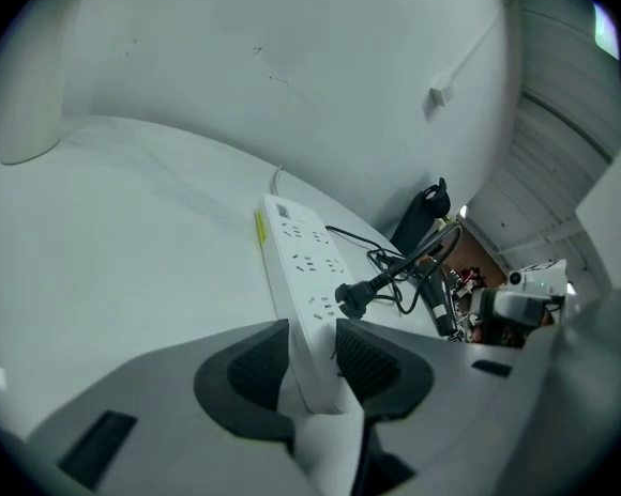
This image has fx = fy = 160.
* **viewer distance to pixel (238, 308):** 11.9 cm
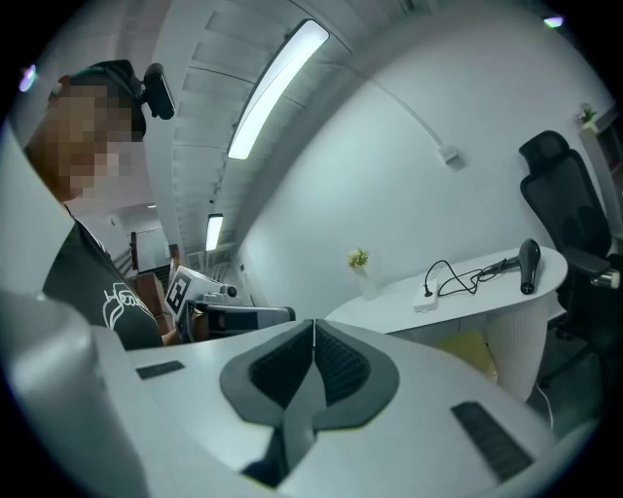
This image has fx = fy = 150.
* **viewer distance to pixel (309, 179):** 139.6 cm
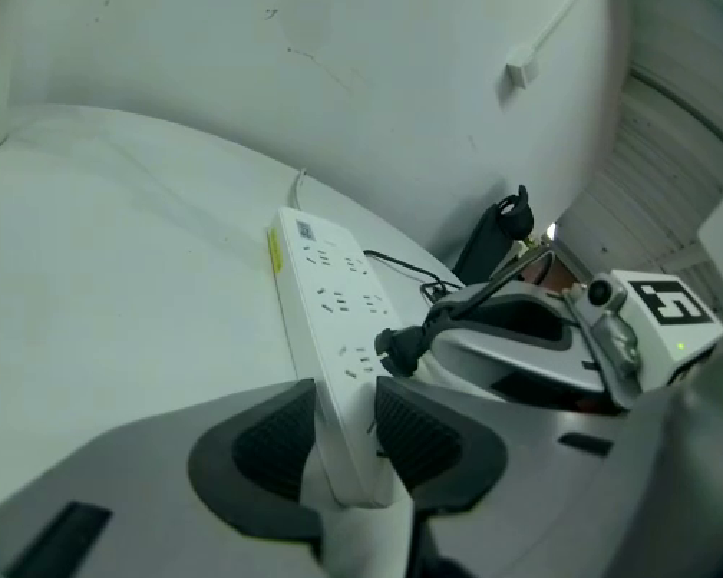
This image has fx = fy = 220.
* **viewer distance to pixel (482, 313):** 12.6 cm
